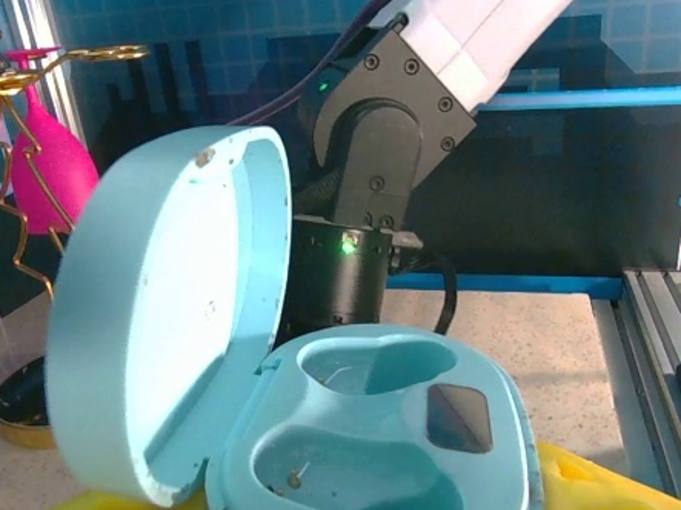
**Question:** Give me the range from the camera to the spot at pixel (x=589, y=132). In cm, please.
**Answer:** ~65.7 cm

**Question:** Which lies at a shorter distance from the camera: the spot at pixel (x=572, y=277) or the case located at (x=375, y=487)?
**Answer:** the case located at (x=375, y=487)

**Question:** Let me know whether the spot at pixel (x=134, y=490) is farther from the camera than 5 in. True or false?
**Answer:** false

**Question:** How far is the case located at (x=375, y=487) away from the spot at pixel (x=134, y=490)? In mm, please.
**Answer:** ~27 mm

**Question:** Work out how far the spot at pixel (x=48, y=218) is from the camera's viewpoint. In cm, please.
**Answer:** ~58.2 cm

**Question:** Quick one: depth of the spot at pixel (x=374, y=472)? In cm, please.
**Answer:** ~7.1 cm

